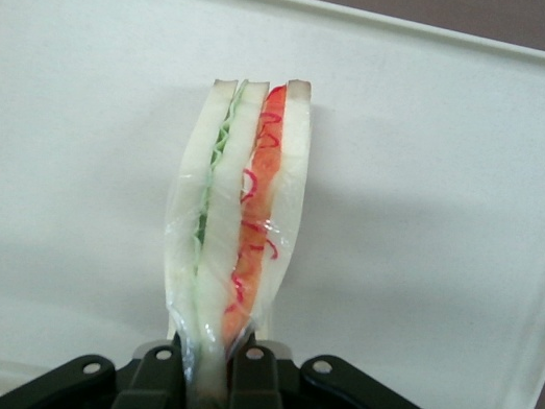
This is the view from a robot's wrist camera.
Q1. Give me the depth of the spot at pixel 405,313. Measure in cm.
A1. ~25.9 cm

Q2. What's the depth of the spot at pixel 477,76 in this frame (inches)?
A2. ~8.9 in

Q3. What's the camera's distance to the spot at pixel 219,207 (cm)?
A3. ~12.7 cm

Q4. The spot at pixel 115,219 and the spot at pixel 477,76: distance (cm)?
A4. ~22.2 cm

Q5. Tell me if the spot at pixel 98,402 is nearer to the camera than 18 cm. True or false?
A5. true

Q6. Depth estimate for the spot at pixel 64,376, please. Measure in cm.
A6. ~10.5 cm

